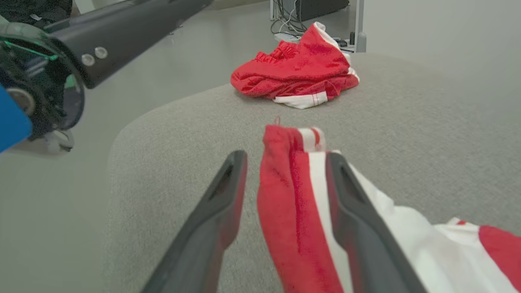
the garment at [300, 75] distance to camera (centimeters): 37.5
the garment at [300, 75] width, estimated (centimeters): 13.2
